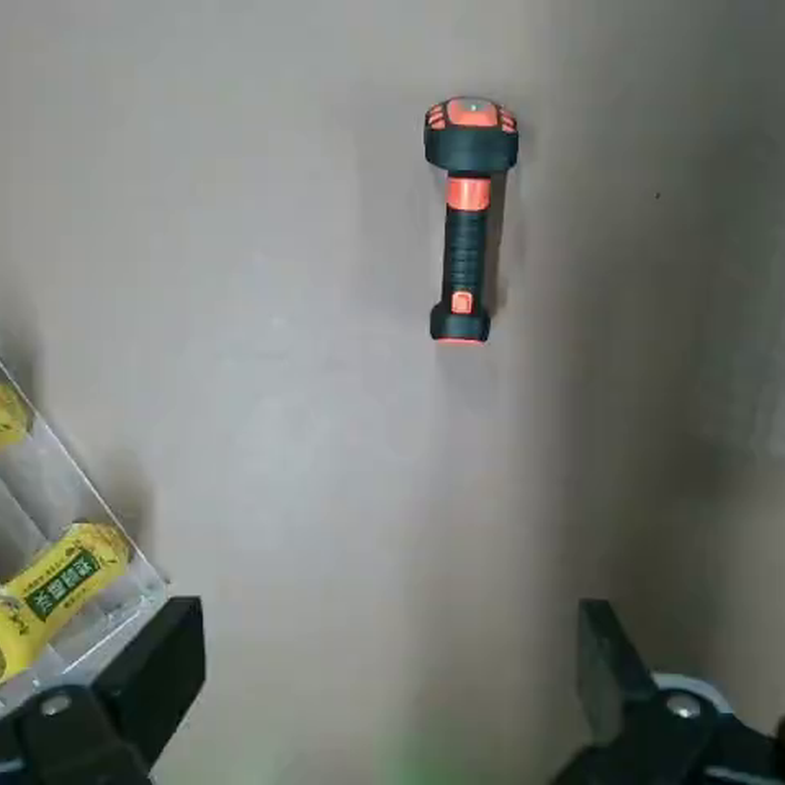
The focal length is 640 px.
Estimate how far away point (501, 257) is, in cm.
54.9
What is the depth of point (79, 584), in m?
0.55
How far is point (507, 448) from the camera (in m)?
0.59
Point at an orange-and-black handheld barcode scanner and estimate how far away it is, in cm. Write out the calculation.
Position in the image: (470, 131)
Endpoints: (471, 98), (471, 342)
Apparent span = 342 - 98 = 244 px
Physical span ~ 18.2 cm
Depth = focal length * physical span / apparent span = 640 * 18.2 / 244 = 47.7 cm
